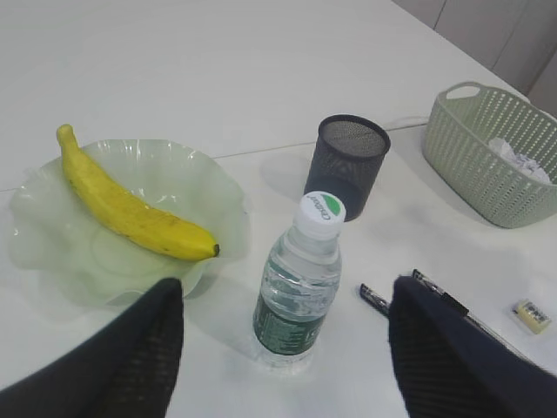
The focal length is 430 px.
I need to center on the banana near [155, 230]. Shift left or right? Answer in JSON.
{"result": "left"}
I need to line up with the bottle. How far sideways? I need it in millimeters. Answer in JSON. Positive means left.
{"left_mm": -11}
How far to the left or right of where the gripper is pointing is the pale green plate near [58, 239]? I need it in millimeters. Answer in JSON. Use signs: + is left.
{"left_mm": 220}
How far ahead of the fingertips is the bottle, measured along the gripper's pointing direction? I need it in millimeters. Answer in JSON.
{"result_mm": 159}
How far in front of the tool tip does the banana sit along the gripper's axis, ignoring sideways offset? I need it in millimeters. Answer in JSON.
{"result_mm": 279}
